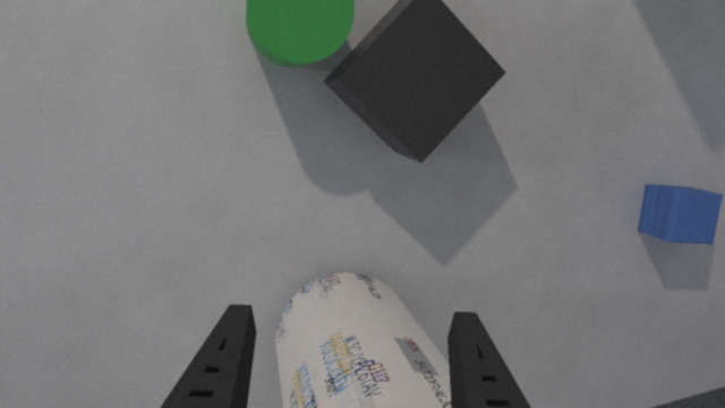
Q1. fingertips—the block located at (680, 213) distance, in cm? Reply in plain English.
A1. Approximately 17.3 cm.

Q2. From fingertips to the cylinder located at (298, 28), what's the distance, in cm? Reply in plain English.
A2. About 9.7 cm from the cylinder located at (298, 28).

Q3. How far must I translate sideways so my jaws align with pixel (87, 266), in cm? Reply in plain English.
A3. 9.8 cm to the left to line up with pixel (87, 266).

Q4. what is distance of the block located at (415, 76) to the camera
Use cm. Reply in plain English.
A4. I'd say 18.7 cm.

